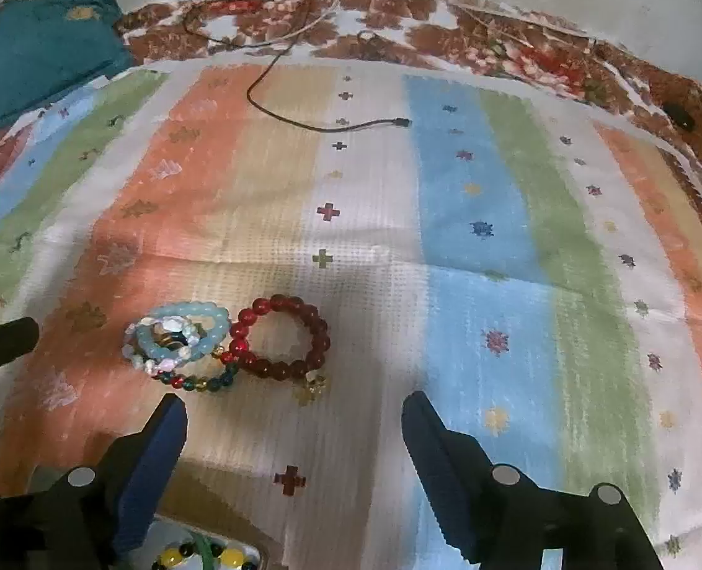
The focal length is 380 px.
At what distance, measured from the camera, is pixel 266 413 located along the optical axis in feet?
0.770

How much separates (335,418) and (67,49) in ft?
2.734

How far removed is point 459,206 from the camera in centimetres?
35.3

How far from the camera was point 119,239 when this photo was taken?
30.8 cm

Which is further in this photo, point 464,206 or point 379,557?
point 464,206

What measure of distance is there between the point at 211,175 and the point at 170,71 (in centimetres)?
33.3

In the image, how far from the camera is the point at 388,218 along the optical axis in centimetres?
33.8

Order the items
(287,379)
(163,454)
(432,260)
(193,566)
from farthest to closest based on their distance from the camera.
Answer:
(432,260), (287,379), (193,566), (163,454)

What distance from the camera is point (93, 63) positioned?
0.519 meters

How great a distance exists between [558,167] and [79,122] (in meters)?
0.688

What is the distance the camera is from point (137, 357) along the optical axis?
0.240 m

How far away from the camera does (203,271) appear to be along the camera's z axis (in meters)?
0.296

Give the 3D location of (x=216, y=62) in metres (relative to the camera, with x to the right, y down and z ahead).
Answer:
(-0.211, -0.381, 0.535)

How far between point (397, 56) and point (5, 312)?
2.205ft

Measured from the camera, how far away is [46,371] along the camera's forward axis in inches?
8.70

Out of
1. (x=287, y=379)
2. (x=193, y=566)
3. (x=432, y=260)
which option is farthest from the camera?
(x=432, y=260)

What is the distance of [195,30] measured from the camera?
0.621 meters

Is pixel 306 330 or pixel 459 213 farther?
pixel 459 213

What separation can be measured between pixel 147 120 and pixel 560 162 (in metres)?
0.550

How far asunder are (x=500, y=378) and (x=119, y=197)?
39.3 centimetres

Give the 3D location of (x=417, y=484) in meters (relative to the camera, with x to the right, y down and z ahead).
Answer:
(0.044, 0.121, 0.209)

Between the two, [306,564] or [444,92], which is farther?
[444,92]

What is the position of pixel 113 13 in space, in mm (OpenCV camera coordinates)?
(-574, -725, 652)
